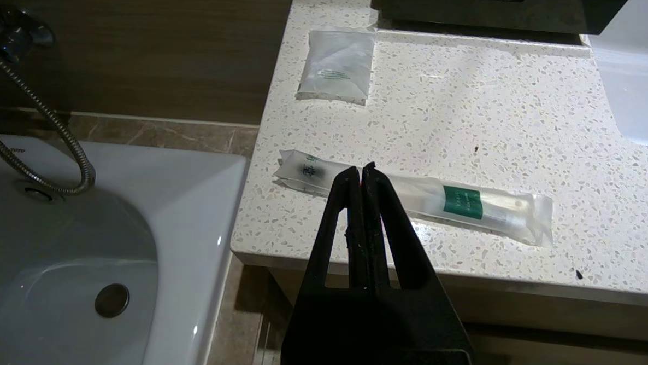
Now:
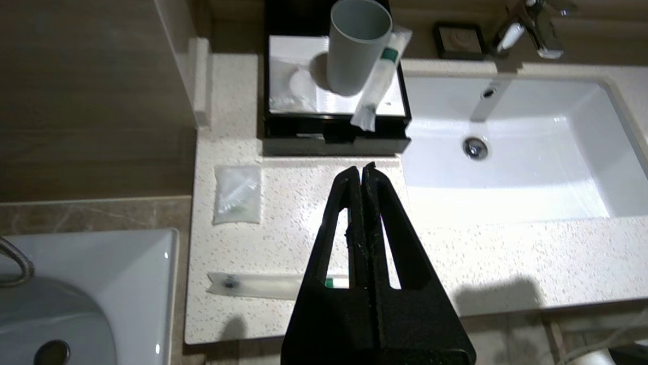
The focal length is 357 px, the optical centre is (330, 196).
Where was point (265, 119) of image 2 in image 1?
out of view
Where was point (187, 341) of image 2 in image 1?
[234, 246]
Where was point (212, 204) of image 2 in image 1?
[300, 74]
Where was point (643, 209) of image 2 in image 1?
out of view
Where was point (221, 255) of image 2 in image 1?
[303, 138]
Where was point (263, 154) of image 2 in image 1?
[378, 25]
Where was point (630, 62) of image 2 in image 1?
out of view
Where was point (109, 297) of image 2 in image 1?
[163, 221]
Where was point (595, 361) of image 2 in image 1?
out of view
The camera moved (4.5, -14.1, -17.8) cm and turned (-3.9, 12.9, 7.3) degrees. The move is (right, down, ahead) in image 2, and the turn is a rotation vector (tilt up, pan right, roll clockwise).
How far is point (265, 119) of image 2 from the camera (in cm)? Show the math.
Match in image 1: out of view, so can't triangulate
Estimated depth ≈ 48.8 cm
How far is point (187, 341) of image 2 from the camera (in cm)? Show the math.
Match in image 1: (234, 246)
Lens distortion: small
Without the rotation = (234, 246) rotated by (3.9, -12.9, -7.3) degrees = (149, 243)
Shift in y = 243 - 341 = -98 px
Pixels from centre = 243 - 196 = 47 px
Depth = (focal length * move down - pixels from centre * move ahead) / shift = (357 * (-14.1) - 47 * (-17.8)) / (-98) = (-5033.7 - (-836.6)) / (-98) = -4197.1 / (-98) = 42.8 cm
